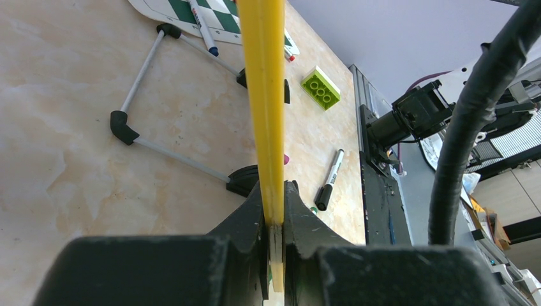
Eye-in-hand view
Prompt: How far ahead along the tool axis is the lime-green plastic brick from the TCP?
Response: Estimated 12.0 in.

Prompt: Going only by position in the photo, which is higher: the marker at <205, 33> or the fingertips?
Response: The marker at <205, 33> is higher in the photo.

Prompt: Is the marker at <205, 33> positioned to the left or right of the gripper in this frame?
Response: Confirmed: left.

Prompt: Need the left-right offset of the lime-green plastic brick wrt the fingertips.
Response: Just about 2.9 in to the right.

